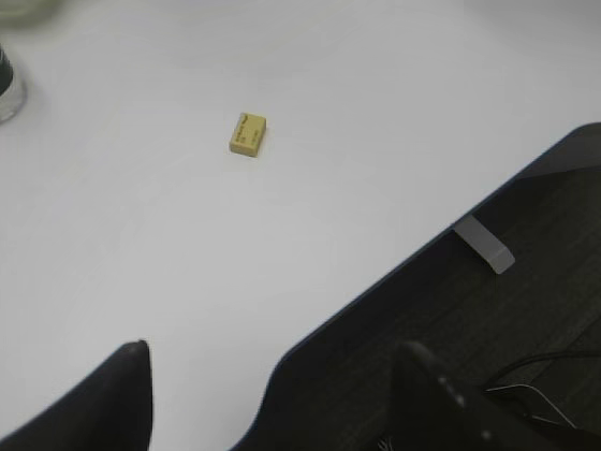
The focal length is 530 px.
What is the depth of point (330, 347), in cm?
106.1
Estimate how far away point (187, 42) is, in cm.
46.3
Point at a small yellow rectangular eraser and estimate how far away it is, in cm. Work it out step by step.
Location: (251, 126)
Edges: (241, 154), (255, 115)
Apparent span = sqrt((255 - 241)^2 + (154 - 115)^2) = 41 px
True span ≈ 3.3 cm
Depth = focal length * true span / apparent span = 530 * 3.3 / 41 = 42.7 cm
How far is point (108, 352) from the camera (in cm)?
32.9
